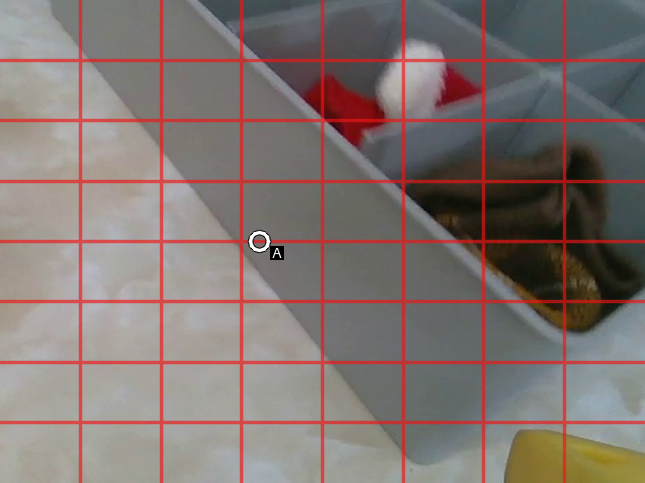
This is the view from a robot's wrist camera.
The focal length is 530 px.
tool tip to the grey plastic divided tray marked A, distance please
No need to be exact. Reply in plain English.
It's 0.10 m.
